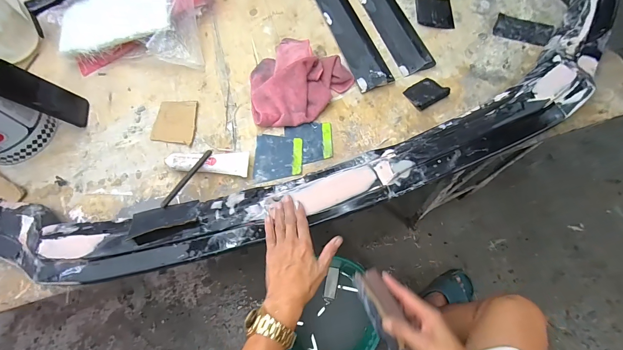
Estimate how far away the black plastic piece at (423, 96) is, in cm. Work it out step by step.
Edge pixels: (414, 106), (449, 87)
True span: about 8.3 cm
Apparent span = sqrt((449 - 414)^2 + (106 - 87)^2) = 40 px
Focal length: about 290 px
Distance from the camera = focal length * true span / apparent span = 290 * 8.3 / 40 = 60.2 cm
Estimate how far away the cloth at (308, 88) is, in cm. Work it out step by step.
Edge pixels: (249, 81), (354, 81)
True span: about 23.0 cm
Apparent span = 354 - 249 = 105 px
Distance from the camera = focal length * true span / apparent span = 290 * 23.0 / 105 = 63.5 cm
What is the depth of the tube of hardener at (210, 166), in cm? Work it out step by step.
Edge pixels: (165, 163), (249, 163)
True span: about 17.0 cm
Apparent span = 249 - 165 = 84 px
Distance from the camera = focal length * true span / apparent span = 290 * 17.0 / 84 = 58.7 cm
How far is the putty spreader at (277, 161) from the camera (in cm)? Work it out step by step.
Edge pixels: (254, 158), (303, 158)
True span: about 10.0 cm
Apparent span = 303 - 254 = 49 px
Distance from the camera = focal length * true span / apparent span = 290 * 10.0 / 49 = 59.2 cm
